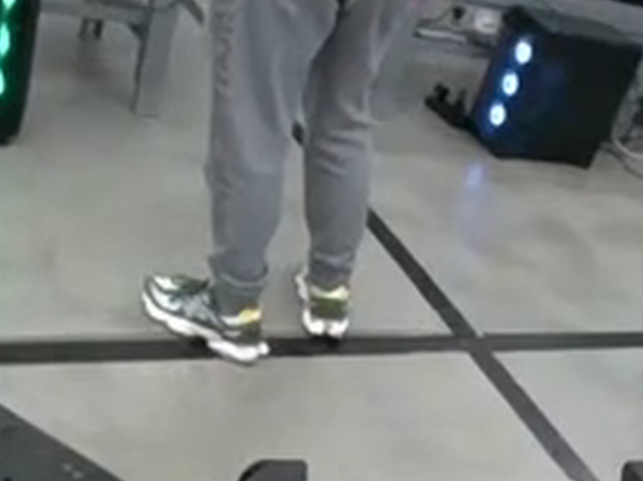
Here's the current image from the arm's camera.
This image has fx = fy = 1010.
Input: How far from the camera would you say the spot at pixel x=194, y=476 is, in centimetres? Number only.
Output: 173.7
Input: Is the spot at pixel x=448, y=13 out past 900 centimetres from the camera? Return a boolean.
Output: False
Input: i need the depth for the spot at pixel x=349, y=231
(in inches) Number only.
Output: 82.2
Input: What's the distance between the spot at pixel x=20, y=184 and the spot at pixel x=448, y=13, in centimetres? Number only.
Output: 180.6
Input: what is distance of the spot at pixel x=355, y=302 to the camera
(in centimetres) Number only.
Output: 239.1
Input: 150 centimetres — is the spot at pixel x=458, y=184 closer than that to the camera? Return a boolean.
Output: False
